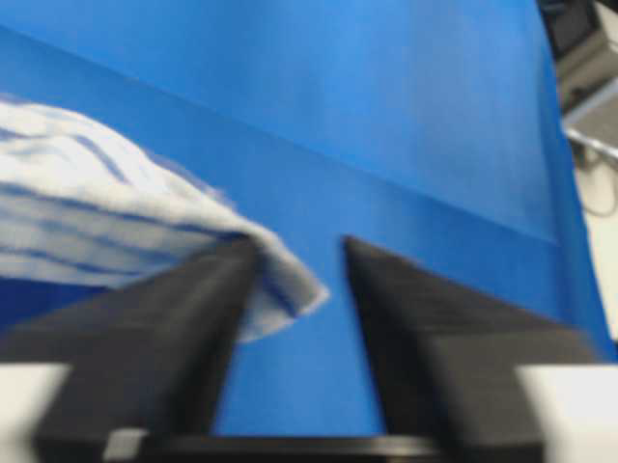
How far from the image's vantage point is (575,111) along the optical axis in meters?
1.403

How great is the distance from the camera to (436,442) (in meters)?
0.083

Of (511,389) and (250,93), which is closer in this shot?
(511,389)

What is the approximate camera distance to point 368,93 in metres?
0.319

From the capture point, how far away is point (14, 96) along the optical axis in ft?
0.724

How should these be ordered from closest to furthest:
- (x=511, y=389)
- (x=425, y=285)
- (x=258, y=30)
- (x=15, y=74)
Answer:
(x=511, y=389) → (x=425, y=285) → (x=15, y=74) → (x=258, y=30)

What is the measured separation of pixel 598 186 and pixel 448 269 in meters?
1.430

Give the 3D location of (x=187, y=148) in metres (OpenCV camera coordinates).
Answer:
(-0.045, -0.032, 0.249)

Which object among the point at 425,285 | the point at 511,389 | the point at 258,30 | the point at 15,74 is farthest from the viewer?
the point at 258,30

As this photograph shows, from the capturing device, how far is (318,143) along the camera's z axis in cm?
28.6

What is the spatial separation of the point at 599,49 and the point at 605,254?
0.461 meters

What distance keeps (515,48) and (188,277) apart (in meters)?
0.365

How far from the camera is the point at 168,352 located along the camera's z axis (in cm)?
8.8

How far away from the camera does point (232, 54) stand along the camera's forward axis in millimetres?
284

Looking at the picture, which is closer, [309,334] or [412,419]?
[412,419]

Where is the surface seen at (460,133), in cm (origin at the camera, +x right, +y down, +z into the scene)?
(9.0, -5.2, 34.2)

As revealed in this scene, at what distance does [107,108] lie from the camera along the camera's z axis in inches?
9.40

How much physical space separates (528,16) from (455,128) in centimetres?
16.0

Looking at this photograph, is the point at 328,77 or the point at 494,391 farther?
the point at 328,77

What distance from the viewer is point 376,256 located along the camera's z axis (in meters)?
0.135

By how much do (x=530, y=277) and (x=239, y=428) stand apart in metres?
0.236

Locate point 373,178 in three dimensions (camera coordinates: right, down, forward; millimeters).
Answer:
(36, -23, 294)
